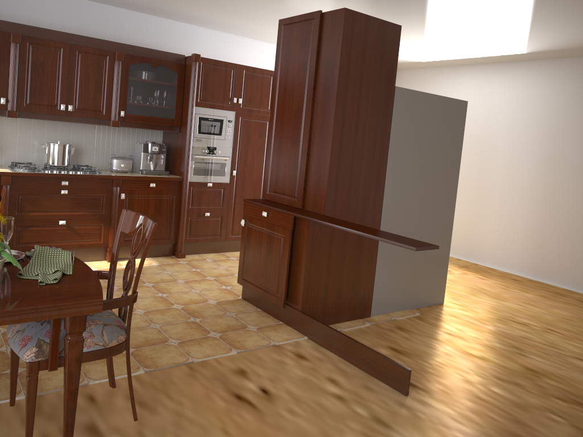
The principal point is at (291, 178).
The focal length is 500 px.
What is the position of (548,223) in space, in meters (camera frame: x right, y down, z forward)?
(2.83, 0.50, 5.53)

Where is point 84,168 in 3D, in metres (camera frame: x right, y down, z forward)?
(-1.88, -0.09, 4.57)

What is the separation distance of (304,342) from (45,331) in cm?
190

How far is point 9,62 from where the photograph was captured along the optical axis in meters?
4.13

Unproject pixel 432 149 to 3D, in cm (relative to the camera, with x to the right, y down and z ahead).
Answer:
(113, -23, 405)

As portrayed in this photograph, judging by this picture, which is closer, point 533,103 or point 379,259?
point 379,259

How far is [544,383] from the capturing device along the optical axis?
9.77 ft

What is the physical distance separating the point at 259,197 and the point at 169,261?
126 cm

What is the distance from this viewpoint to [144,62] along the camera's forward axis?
480 centimetres

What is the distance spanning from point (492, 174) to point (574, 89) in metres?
1.30

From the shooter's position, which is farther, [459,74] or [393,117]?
[459,74]

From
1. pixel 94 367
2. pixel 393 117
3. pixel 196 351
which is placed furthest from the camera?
pixel 393 117

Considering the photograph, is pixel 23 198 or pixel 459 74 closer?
pixel 23 198

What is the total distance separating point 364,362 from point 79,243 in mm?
2880

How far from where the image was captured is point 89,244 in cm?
458

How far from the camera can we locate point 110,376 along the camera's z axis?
6.78ft

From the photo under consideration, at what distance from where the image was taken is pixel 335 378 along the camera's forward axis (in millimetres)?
2800

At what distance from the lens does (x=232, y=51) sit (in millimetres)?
5875

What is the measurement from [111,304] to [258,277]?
6.74 ft

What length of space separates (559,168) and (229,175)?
3575 millimetres

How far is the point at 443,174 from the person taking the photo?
13.7ft

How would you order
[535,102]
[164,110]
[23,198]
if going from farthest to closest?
[535,102] → [164,110] → [23,198]

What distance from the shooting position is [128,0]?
4.73 metres
